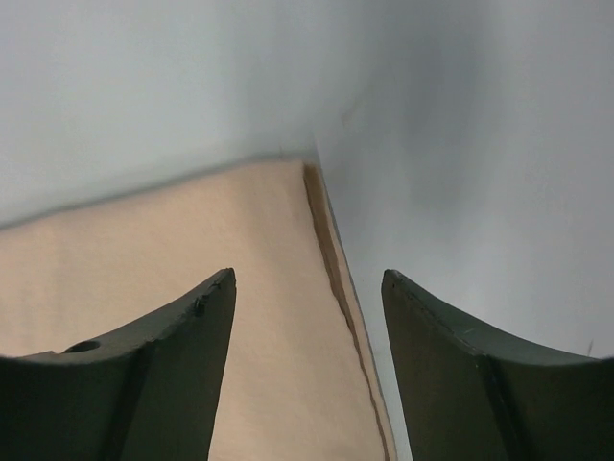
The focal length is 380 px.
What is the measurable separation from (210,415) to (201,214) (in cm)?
14.6

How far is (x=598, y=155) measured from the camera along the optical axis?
14.5cm

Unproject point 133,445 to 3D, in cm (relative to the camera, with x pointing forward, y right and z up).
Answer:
(7.1, -3.4, -4.1)

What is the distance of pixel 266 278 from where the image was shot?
23.7 cm

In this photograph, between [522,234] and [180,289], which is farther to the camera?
[180,289]

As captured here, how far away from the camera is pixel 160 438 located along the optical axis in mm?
79

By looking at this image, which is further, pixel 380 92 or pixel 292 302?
pixel 292 302

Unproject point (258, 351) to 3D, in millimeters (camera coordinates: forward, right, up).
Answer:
(265, -37, -84)

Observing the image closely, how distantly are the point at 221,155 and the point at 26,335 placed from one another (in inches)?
14.14

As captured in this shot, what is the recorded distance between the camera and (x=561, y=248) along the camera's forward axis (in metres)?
0.162

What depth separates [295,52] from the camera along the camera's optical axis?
179 mm

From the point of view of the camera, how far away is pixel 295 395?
26.6cm

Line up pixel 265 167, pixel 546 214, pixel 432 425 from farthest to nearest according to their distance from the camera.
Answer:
1. pixel 265 167
2. pixel 546 214
3. pixel 432 425

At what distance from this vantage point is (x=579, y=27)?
5.29 inches

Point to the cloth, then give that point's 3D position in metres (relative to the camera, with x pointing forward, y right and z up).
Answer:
(145, 279), at (0.282, -0.126, -0.035)

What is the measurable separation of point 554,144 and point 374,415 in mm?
189

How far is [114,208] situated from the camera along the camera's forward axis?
0.884ft

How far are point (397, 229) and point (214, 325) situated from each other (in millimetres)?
108
